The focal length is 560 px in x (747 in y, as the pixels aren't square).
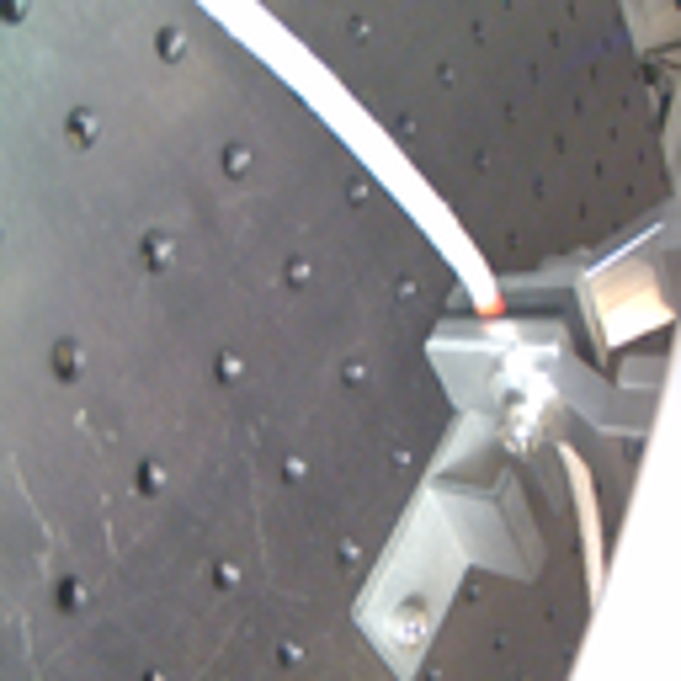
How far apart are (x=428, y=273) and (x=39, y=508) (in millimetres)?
109

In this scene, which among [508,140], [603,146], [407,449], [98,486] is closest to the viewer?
[98,486]

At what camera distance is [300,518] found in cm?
12.9

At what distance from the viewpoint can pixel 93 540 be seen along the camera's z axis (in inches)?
3.91

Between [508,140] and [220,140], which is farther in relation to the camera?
[508,140]

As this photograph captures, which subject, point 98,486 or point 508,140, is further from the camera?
point 508,140

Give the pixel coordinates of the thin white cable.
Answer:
[364,135]

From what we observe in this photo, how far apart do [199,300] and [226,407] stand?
1.8 cm

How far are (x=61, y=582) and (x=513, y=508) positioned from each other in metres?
0.106

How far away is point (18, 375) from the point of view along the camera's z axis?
0.300 ft

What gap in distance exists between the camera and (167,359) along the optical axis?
0.109 m

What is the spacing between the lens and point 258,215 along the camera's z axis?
0.401 ft

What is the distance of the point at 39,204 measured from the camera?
9.4cm

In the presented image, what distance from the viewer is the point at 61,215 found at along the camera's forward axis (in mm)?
96

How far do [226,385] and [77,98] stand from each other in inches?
2.15

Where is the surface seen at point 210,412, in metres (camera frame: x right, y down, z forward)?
(-0.026, 0.011, 0.115)

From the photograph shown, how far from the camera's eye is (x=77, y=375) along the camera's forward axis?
0.324ft

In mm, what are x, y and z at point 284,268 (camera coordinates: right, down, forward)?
(-12, -13, 132)
